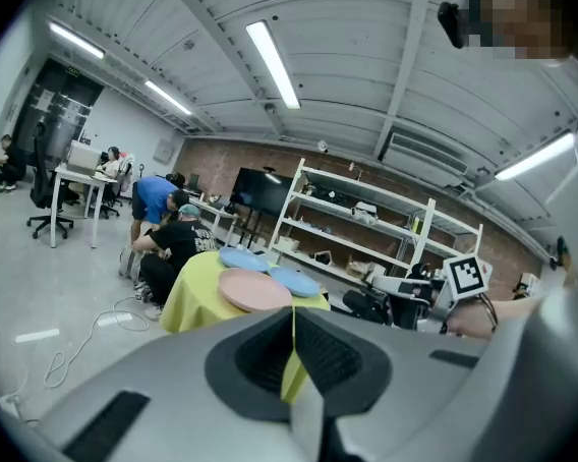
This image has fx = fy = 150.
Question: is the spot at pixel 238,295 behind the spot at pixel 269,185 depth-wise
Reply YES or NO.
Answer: NO

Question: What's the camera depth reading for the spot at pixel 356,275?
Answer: 1.91 m

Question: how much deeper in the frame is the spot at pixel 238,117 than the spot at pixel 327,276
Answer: 0.45 m

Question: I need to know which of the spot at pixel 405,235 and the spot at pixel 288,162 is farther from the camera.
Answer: the spot at pixel 288,162

